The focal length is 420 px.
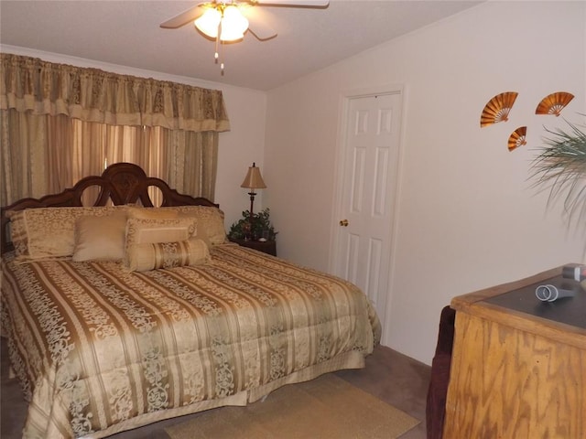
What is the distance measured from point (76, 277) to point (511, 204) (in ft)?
8.87

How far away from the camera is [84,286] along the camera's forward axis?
7.83ft

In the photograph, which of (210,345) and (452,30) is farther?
(452,30)

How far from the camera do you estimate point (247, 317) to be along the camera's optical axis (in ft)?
7.32

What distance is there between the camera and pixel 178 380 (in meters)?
1.97

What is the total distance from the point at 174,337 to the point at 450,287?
1.92 metres

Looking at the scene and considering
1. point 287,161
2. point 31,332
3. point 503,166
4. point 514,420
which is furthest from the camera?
point 287,161

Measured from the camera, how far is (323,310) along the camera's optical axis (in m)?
2.53

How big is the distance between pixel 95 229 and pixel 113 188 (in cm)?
71

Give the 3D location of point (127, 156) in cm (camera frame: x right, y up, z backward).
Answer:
(-151, 57, -387)

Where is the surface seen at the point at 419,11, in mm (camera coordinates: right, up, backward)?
(831, 1365, -2764)

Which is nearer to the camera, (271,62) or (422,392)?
(422,392)

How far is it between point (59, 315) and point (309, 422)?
1397 millimetres

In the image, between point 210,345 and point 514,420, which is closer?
point 514,420

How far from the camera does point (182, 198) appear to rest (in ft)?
13.5

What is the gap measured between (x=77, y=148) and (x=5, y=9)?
3.98ft

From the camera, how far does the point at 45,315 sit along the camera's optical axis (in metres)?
1.99

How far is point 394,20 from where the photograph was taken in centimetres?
289

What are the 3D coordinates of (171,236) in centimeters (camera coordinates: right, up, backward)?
(-88, -12, -305)

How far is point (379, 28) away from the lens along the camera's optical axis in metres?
3.02

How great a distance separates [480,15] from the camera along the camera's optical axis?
2.71 m

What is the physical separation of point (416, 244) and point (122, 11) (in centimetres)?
256

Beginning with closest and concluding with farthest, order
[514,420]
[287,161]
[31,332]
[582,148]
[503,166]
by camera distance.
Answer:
[514,420]
[582,148]
[31,332]
[503,166]
[287,161]
